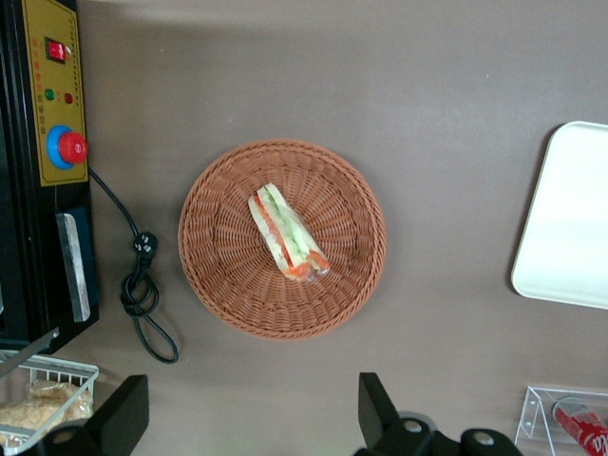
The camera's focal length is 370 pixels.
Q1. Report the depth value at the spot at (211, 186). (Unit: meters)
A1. 0.53m

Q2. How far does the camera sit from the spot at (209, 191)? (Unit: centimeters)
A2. 53cm

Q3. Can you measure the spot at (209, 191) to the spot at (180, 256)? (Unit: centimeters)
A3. 13cm

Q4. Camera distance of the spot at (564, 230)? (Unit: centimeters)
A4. 56cm

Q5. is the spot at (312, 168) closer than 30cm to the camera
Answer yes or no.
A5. no

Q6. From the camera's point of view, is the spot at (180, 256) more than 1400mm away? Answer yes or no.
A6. no

